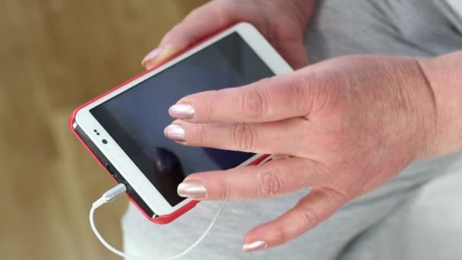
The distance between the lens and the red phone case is 42.0 cm.
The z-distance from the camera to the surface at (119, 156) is 42.1 cm.
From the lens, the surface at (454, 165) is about 49.0 cm away.
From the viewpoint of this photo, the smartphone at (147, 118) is 44.1 cm away.
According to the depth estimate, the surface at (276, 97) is 37.7 cm from the camera.
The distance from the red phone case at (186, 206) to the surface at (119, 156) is 4.8 cm.
